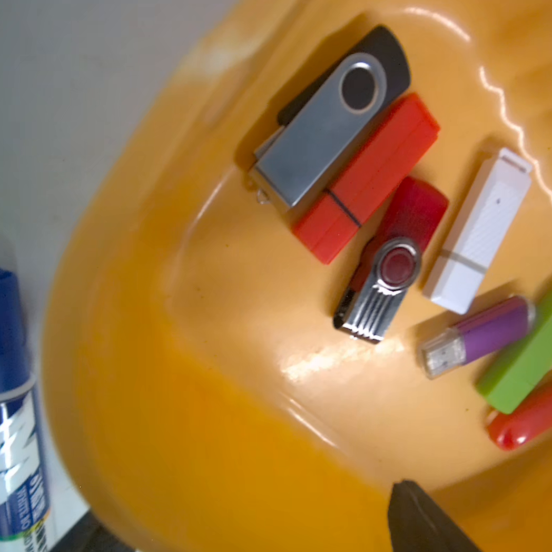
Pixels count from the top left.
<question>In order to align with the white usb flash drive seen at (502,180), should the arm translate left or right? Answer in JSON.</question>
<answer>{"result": "right"}</answer>
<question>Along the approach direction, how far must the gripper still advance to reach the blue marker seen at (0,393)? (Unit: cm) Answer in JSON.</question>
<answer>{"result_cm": 2.0}</answer>
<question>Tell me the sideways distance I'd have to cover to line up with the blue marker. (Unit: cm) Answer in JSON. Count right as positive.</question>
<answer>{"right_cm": -8.0}</answer>
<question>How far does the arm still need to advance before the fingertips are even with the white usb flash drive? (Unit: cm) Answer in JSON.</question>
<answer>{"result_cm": 5.6}</answer>
